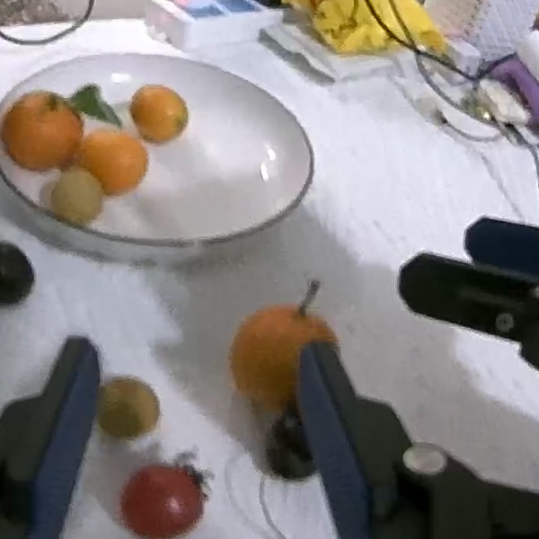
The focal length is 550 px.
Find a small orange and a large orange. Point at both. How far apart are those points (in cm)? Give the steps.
Small orange: pixel (160, 114), depth ≈ 30.8 cm
Large orange: pixel (110, 154), depth ≈ 26.9 cm
Offset in the image plane ≈ 3.5 cm
Depth offset = 30.8 − 26.9 = 3.9 cm
Distance = √(offset in the image plane² + depth offset²) = √(3.5² + 3.9²) = 5.2 cm
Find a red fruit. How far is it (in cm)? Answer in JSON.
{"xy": [160, 495], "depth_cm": 16.0}
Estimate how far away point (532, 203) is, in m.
0.351
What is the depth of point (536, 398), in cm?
22.9
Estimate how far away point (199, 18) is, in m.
0.434
